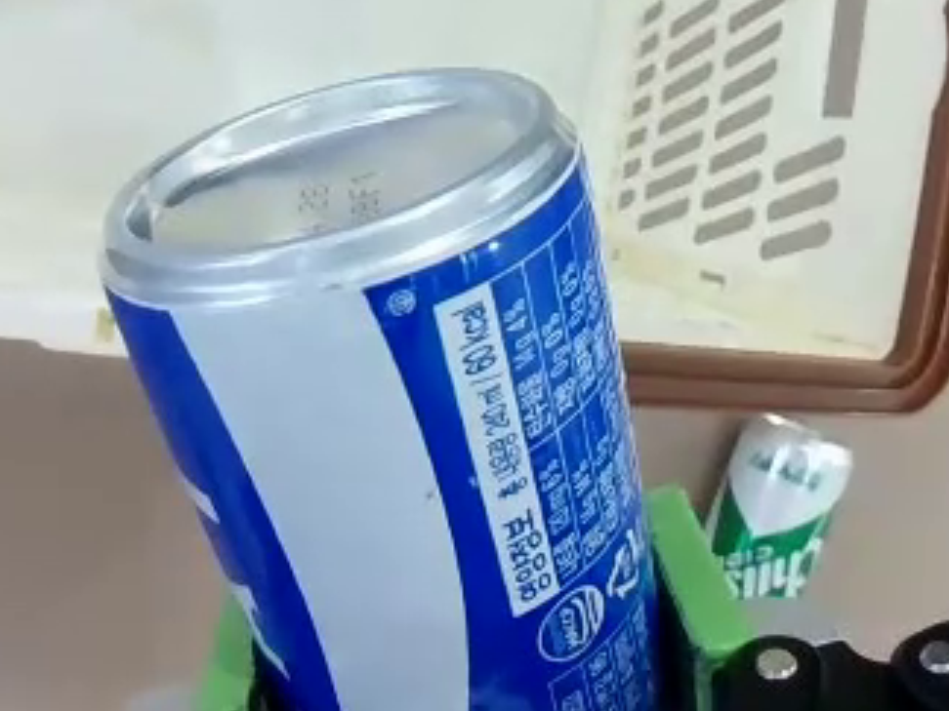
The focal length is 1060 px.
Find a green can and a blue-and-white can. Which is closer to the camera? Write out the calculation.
Green can: at (774, 510), depth ≈ 45.0 cm
Blue-and-white can: at (405, 469), depth ≈ 9.5 cm
Depths: 9.5 < 45.0
Closer to the camera: blue-and-white can
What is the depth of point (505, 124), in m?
0.102
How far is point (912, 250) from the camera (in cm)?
24.3
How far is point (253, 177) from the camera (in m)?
0.105
